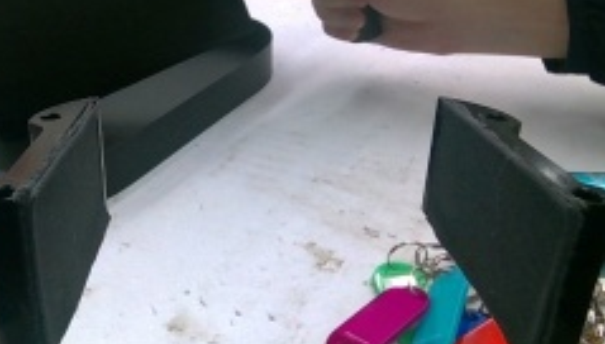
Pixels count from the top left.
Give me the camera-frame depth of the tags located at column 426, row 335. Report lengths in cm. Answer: Depth: 21.5 cm.
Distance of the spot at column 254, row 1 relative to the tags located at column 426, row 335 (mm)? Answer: It comes to 496 mm.
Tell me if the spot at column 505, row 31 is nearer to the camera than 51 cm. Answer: Yes.
